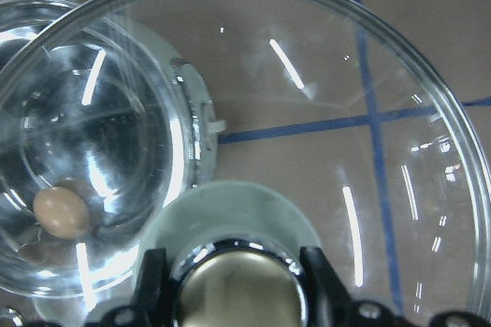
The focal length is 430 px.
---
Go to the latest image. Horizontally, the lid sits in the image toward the right.
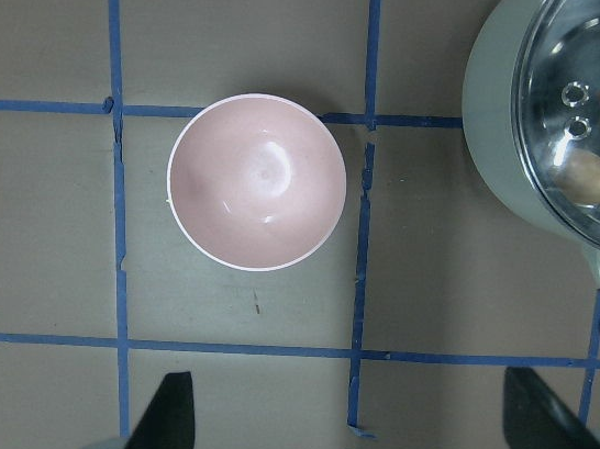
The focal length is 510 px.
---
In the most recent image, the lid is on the right.
